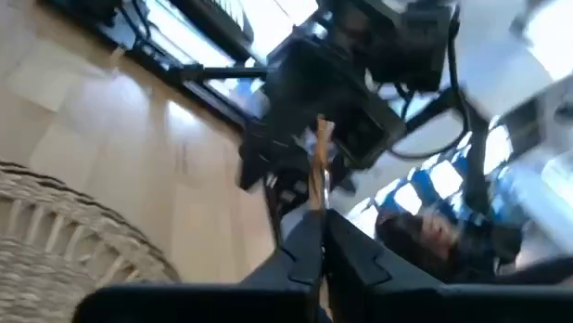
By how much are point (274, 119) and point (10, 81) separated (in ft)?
0.845

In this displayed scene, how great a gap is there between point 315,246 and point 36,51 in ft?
1.294

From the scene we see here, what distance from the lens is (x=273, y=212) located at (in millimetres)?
528

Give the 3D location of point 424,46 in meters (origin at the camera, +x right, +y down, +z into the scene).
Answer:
(0.115, -0.096, 0.249)

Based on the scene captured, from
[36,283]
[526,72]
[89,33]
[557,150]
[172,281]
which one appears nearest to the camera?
[36,283]

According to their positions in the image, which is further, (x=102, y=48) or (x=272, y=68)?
(x=102, y=48)

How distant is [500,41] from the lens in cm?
268.2

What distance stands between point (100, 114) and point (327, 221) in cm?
34.3

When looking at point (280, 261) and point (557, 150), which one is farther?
point (557, 150)

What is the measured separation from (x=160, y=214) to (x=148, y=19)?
0.342 metres

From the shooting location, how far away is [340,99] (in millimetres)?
223

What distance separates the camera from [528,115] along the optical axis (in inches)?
129.15

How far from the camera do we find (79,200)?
0.864ft

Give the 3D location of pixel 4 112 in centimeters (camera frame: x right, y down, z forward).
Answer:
(-24.2, -4.2, 25.9)

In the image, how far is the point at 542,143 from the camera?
3349 millimetres

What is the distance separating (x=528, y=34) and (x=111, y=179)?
139.05 inches

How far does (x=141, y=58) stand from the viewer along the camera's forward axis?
1.484 feet

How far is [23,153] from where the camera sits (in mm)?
250

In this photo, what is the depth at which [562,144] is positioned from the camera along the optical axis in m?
3.305

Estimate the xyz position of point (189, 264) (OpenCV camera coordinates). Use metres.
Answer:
(-0.103, 0.110, 0.319)

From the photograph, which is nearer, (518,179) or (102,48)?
(102,48)

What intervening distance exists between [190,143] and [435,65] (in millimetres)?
334

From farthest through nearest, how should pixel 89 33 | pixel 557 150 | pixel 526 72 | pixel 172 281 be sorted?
pixel 557 150 → pixel 526 72 → pixel 89 33 → pixel 172 281
